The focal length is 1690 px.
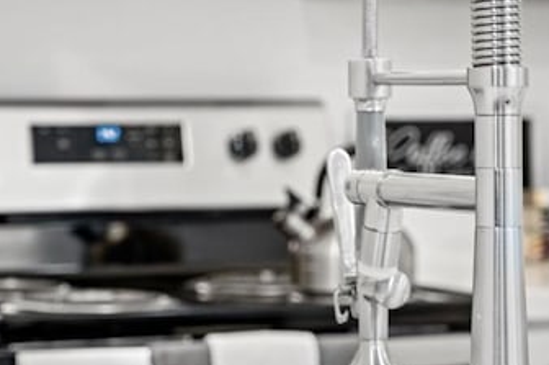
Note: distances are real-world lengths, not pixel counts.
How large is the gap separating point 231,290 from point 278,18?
2.49 feet

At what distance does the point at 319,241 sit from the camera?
2598 mm

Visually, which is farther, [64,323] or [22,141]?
[22,141]

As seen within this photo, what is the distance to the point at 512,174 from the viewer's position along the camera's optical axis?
0.97 m

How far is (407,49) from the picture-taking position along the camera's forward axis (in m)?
3.26

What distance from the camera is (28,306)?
2348mm

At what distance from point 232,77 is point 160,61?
14 centimetres

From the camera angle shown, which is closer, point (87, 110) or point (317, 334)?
point (317, 334)

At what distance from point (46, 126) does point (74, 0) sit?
288 mm

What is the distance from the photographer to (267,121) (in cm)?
300

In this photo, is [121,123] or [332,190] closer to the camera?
[332,190]

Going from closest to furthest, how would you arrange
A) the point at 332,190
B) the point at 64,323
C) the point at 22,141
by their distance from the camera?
the point at 332,190, the point at 64,323, the point at 22,141

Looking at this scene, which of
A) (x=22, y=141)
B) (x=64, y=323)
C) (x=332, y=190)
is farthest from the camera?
(x=22, y=141)

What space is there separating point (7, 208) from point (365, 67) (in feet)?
6.04

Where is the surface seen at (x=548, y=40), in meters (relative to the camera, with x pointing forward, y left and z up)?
(3.38, -0.55, 0.28)

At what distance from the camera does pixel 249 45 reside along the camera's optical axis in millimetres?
3159

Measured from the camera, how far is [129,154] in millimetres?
2925

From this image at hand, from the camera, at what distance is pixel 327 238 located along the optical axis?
8.51ft

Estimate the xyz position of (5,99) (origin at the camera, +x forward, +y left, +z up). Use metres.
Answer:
(2.94, 0.47, 0.15)

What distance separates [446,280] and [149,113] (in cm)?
61

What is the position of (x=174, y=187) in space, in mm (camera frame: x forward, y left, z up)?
(2929, 175, -9)

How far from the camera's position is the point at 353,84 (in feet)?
3.50

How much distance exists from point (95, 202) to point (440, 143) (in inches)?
27.7
